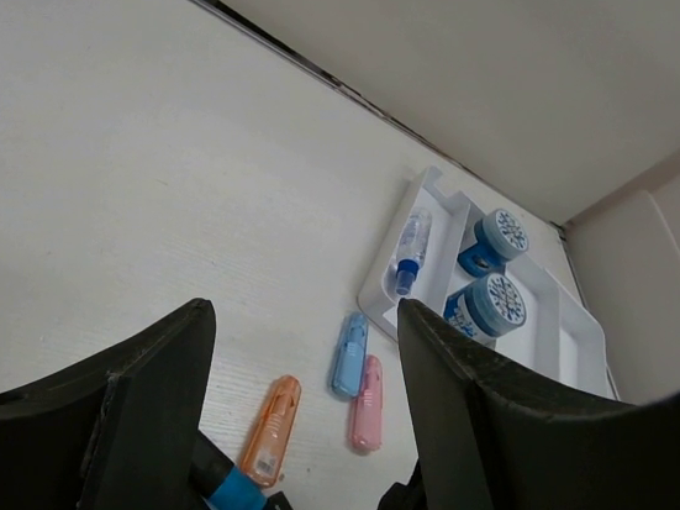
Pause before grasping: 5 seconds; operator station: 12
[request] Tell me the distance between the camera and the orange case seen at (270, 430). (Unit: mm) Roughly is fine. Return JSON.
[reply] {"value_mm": 340}
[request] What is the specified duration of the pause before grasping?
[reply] The specified pause before grasping is 5 seconds.
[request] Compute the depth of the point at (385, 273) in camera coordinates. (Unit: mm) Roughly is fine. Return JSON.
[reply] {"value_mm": 472}
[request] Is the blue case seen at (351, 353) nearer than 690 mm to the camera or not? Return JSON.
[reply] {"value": true}
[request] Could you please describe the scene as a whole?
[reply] Two dark gripper fingers extend into view over a white surface bordered by pale panels. Orange, blue and pink elongated items rest on the surface, and a white divided tray on the right holds two blue containers with patterned lids and a clear bottle with a blue end. Part of a dark cylindrical object with a blue band is also visible near the gripper.
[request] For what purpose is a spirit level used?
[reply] A spirit level is used to determine whether a surface is perfectly horizontal or vertical.
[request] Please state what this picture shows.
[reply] The picture shows a black gripper above a pale surface on which several slender coloured objects lie beside a white compartmented tray holding containers.
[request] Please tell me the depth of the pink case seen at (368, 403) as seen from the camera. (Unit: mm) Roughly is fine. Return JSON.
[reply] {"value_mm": 410}
